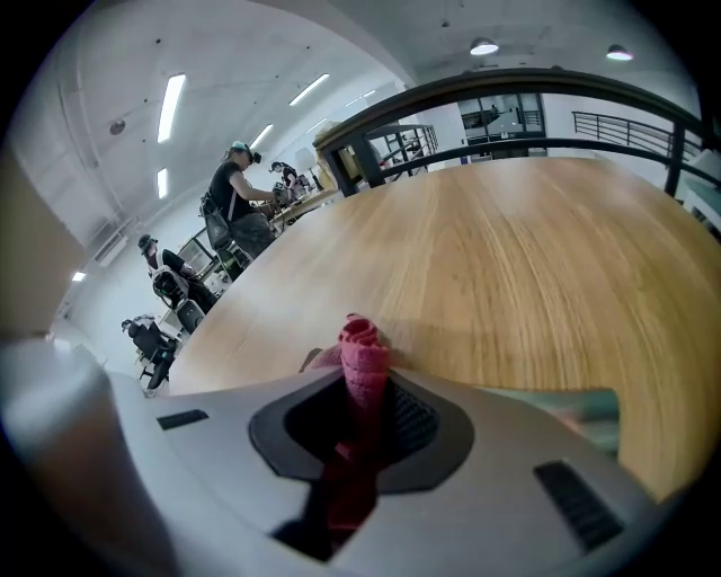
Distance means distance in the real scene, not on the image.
- need distance point x=316, y=338 to point x=311, y=303
Round it. Reply in plain English.
- Point x=316, y=338 and point x=311, y=303 are 0.06 m apart.
- How far away does point x=372, y=296 sit from the point where this was shot? Round it. Reply in plain English.
- Measured from the camera, point x=372, y=296 is 0.18 m away.
- Please compare point x=353, y=138 and point x=484, y=287 and say which is nearer to the camera. Reply in plain English.
- Of point x=353, y=138 and point x=484, y=287, nearest the camera position is point x=484, y=287.
- Give the depth of point x=482, y=319 relative to the camera. Round it. Reply in plain English.
- Relative to the camera, point x=482, y=319 sits at a depth of 0.11 m.
- What's the camera's distance to point x=301, y=334? Round it. Reply in plain English.
- The scene depth at point x=301, y=334 is 0.18 m.
- Less than 0.38 m from the camera: is that where point x=316, y=338 is?
- yes
- How far from the camera would you say point x=311, y=303 is? Round it. Reply in plain English.
- From where the picture was taken, point x=311, y=303 is about 0.22 m away.
